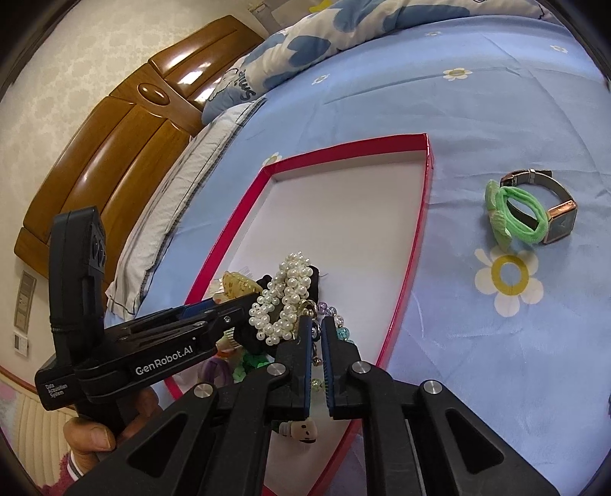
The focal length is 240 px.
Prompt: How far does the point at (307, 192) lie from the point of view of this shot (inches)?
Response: Depth: 9.5 in.

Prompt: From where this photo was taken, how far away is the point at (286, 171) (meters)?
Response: 0.277 m or so.

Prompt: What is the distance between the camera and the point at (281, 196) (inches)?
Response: Around 10.5 in.

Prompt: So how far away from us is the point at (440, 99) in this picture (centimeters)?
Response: Approximately 19.2 cm.

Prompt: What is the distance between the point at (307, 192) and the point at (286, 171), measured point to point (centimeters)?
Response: Estimated: 5.9 cm.

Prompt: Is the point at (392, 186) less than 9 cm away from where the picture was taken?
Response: No.

